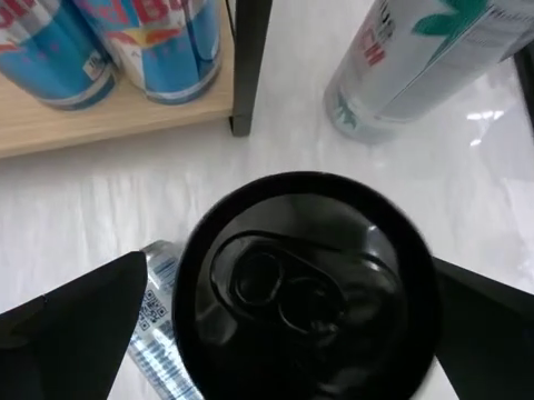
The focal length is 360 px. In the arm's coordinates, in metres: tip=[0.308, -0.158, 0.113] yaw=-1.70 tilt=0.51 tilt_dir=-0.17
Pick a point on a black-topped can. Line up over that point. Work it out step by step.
Black-topped can: pixel (309, 295)
Where the gripper would land: (273, 266)
Offset right in the image ~ 0.004 m
Offset up in the image ~ -0.006 m
Image right, in the arm's axes = (cos(yaw), sin(yaw)) = (cos(-1.70), sin(-1.70)) = (-0.129, -0.992)
Image up, in the arm's axes = (-sin(yaw), cos(yaw)) = (0.992, -0.129)
Move = offset right * image right + offset up * image up = 0.004 * (-0.129, -0.992) + (-0.006) * (0.992, -0.129) = (-0.006, -0.003) m
Target = tip + move = (0.308, -0.158) + (-0.006, -0.003) = (0.302, -0.161) m
Distance to move = sqrt((-0.006)**2 + (-0.003)**2) = 0.007 m
Lined up already (within 0.02 m)? 0.007 < 0.02, so yes
